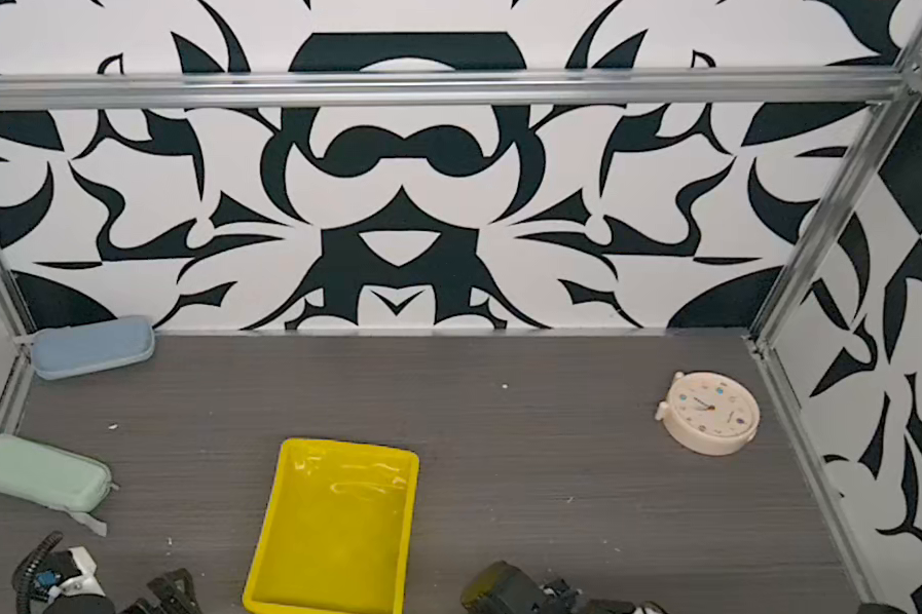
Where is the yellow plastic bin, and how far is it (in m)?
(332, 553), 0.973 m
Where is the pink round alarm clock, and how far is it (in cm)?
(706, 414), 110.0 cm
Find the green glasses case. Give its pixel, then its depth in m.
(20, 466), 1.041 m
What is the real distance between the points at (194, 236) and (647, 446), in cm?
72.0
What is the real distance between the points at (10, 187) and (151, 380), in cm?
33.0
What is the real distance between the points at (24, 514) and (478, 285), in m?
0.738
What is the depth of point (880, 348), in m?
1.012
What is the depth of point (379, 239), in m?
1.148
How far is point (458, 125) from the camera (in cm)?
101.5
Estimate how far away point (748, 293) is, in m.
1.224
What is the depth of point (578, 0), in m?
0.894
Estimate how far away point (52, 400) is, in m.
1.193
